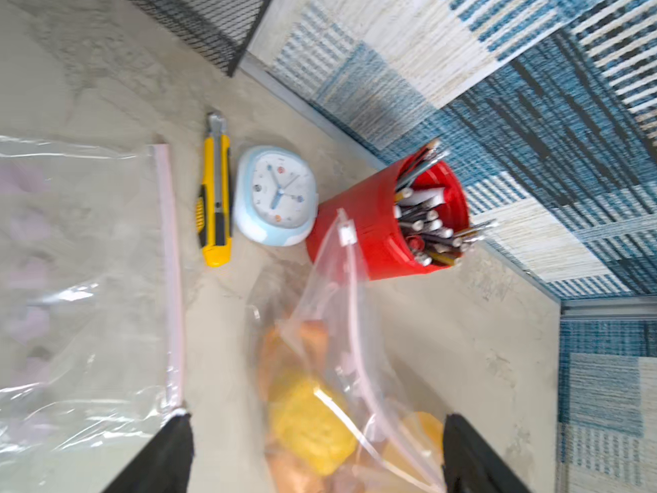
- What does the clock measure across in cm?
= 9.4
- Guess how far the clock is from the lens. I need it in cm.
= 36.9
